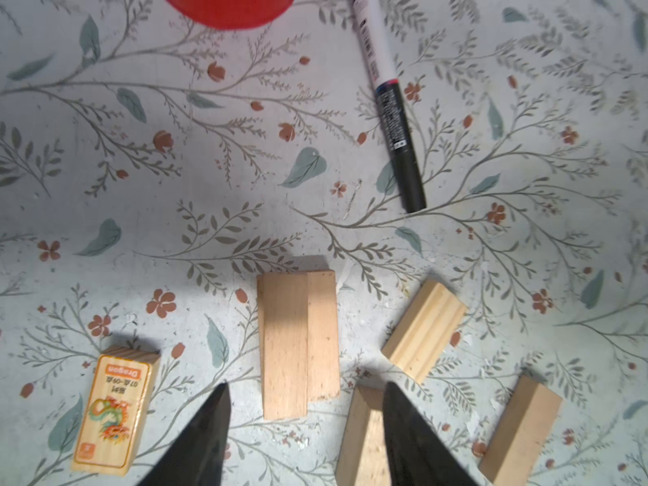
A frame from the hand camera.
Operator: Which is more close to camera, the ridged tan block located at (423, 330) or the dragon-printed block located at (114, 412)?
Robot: the dragon-printed block
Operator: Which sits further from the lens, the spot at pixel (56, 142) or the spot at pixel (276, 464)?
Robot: the spot at pixel (276, 464)
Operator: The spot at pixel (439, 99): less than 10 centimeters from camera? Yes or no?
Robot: no
